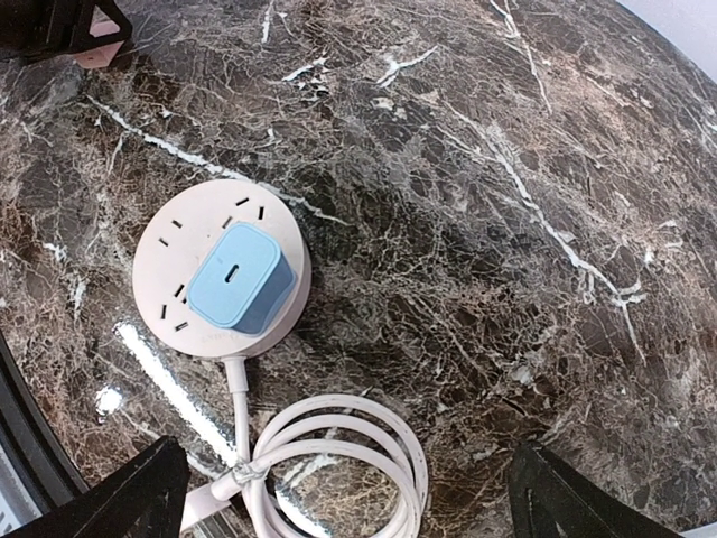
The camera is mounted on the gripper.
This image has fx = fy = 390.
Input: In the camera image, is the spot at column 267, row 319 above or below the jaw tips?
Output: Above
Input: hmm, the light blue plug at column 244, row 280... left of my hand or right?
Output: Left
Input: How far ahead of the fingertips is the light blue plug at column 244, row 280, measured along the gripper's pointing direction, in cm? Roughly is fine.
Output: 7 centimeters
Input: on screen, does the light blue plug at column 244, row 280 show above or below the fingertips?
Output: Above
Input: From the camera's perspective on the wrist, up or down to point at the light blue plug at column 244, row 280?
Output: Up
